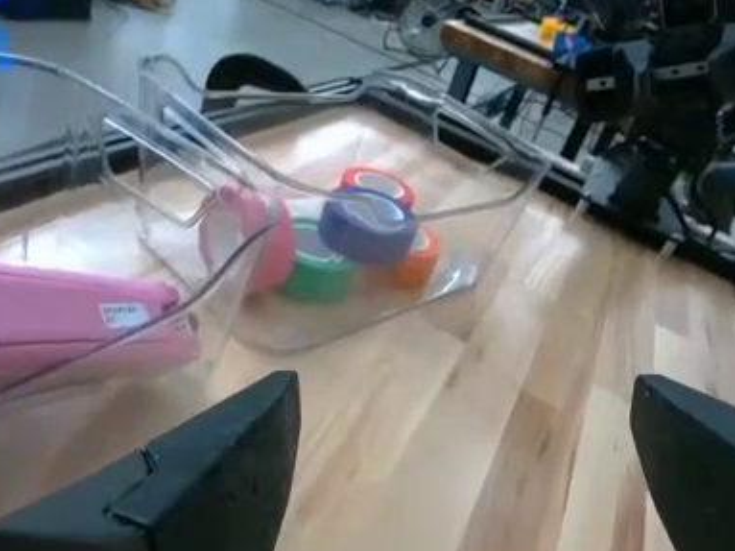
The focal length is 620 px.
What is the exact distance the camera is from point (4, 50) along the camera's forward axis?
111.65 inches

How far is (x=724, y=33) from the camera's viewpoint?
485 millimetres

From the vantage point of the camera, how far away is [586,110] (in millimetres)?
556

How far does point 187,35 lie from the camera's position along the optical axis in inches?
145.08

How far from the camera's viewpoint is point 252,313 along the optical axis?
0.360 m

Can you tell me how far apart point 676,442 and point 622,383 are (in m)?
0.352

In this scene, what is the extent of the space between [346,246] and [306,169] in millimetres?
171

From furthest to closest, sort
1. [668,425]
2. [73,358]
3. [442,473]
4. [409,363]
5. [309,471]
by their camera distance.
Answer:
[409,363]
[442,473]
[309,471]
[73,358]
[668,425]

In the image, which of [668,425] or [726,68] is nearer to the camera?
[668,425]

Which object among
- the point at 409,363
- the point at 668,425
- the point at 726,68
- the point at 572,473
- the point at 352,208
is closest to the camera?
the point at 668,425

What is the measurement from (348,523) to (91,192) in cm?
28.1

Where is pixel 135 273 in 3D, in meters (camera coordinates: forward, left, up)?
(0.359, 0.130, 0.001)

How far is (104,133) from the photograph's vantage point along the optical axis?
466mm

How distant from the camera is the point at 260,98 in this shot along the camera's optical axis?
2.082ft

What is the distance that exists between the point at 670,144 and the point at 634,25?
0.161 meters

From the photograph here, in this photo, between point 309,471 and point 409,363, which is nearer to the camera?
point 309,471

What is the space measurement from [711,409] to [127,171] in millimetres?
438

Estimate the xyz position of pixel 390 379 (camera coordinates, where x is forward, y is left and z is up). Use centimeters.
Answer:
(34.6, -1.3, -5.8)

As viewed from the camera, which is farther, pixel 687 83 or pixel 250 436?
pixel 687 83

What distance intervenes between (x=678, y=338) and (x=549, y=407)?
0.197 m

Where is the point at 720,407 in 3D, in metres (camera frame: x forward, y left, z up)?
(0.085, -0.051, -0.019)

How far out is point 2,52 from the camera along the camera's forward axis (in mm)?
2813

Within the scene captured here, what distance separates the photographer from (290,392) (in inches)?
3.90
